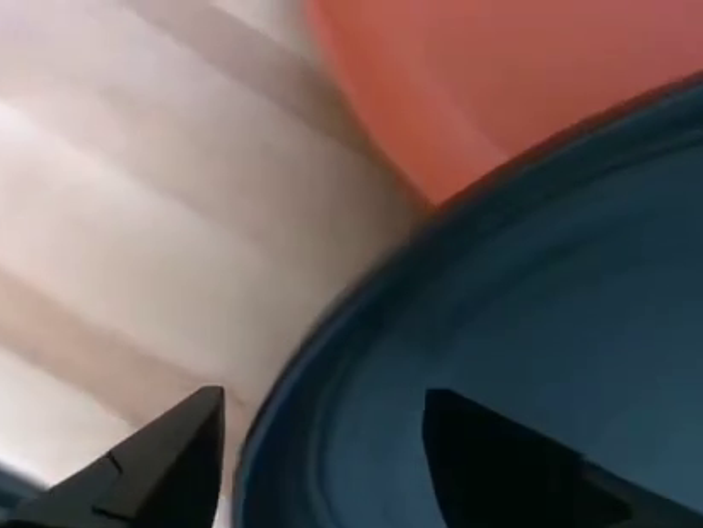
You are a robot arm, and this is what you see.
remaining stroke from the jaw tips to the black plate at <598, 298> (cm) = 2.5
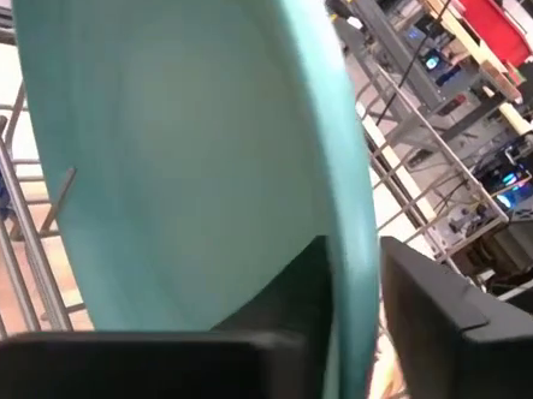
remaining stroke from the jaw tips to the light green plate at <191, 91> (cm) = 4.2
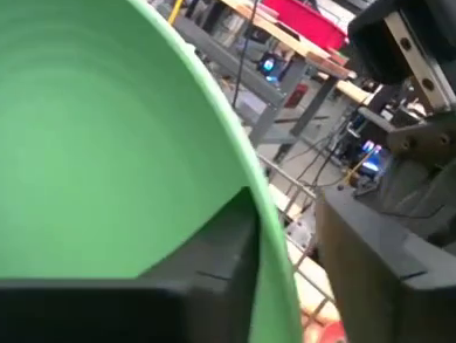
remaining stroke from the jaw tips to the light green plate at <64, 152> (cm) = 4.8
